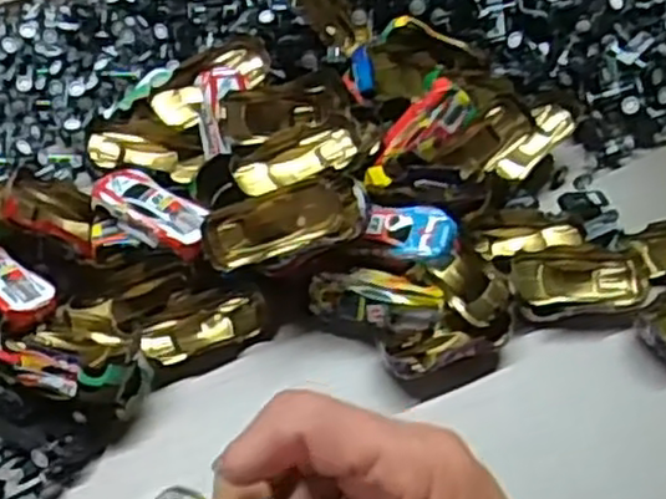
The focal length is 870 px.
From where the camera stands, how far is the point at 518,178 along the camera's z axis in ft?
1.548

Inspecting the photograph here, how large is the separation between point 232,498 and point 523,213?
0.833ft

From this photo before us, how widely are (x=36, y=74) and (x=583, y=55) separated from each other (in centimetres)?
32.5

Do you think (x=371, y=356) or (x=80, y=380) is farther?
(x=371, y=356)

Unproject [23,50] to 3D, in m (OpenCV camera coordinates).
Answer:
(-0.186, -0.119, 0.507)

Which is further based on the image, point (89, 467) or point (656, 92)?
point (656, 92)

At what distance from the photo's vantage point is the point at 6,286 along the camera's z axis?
39.0 centimetres

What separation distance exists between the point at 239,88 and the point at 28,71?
0.153 metres

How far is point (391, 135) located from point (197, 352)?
0.141 m

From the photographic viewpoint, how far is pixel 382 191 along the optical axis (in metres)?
0.423

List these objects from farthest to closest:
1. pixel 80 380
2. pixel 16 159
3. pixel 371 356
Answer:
pixel 16 159
pixel 371 356
pixel 80 380

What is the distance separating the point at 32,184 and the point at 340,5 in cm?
19.9

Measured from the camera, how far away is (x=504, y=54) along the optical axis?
51.5 cm

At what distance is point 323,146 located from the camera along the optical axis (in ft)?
1.419

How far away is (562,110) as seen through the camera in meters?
0.490

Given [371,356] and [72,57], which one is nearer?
[371,356]

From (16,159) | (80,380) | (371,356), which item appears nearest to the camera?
(80,380)

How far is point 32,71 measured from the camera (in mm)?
501

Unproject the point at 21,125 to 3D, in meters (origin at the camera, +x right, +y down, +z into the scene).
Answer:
(-0.181, -0.072, 0.494)

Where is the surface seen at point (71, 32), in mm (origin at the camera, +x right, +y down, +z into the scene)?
(-158, -131, 512)

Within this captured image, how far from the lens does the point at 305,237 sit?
398mm

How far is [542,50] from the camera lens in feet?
1.707

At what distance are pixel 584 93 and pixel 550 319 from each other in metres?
0.159
